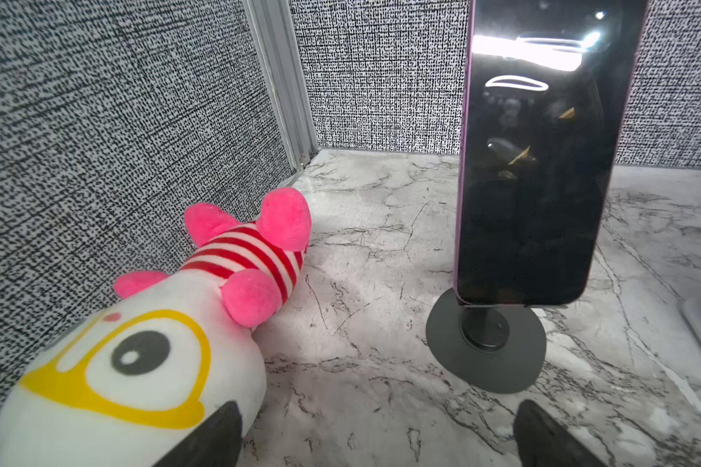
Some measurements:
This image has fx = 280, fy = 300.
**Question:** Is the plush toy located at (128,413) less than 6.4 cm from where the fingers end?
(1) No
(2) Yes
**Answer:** 1

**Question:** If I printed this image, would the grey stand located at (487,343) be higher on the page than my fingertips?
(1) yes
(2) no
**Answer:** 1

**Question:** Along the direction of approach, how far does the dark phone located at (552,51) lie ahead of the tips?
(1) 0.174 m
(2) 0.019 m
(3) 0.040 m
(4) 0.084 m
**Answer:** 4

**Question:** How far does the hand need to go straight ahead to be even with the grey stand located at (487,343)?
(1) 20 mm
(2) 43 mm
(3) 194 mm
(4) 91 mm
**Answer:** 4

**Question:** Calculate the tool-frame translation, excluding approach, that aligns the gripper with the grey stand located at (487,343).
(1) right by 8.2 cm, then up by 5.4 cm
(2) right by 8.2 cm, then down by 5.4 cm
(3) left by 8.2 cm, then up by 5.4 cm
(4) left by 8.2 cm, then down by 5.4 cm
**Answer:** 2

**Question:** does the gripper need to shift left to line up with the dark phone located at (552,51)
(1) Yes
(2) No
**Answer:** 2

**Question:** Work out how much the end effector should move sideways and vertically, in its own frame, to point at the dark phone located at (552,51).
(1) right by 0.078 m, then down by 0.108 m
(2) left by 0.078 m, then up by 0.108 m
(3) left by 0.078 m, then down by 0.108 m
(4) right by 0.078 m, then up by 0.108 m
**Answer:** 4

